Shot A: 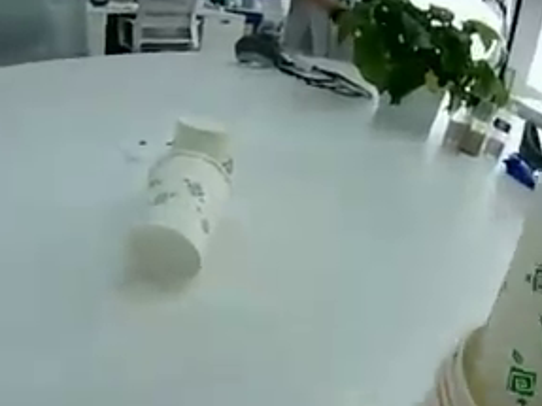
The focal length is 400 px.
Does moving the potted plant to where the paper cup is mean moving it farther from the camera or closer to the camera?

closer

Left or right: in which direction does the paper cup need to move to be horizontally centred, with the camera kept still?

right

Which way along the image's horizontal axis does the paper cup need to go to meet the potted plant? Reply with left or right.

right

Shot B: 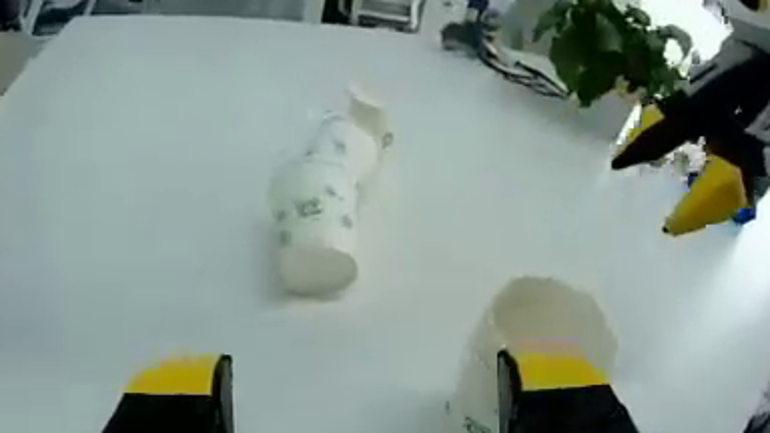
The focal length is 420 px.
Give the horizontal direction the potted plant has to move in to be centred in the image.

left

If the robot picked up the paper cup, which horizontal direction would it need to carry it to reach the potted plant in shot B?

right

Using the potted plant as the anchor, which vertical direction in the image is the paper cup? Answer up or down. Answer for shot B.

down

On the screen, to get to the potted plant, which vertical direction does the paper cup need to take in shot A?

up

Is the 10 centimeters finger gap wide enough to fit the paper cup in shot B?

yes

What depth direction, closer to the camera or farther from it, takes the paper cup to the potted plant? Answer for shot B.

farther

